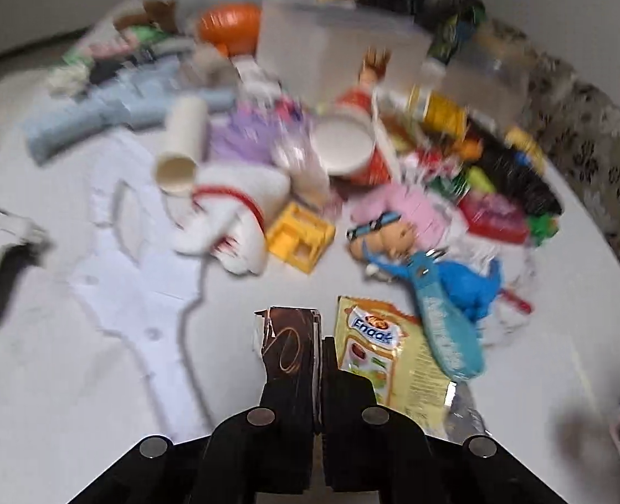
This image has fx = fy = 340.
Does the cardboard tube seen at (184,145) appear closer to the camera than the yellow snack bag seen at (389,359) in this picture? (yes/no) no
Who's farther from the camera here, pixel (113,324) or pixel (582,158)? pixel (582,158)
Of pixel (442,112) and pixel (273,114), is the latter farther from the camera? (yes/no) no
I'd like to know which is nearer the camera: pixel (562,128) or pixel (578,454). pixel (578,454)
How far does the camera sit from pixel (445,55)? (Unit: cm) 43.7cm
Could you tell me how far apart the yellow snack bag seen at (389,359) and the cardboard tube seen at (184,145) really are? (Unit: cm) 20.6cm
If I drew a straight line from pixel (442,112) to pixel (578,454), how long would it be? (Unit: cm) 35.9cm
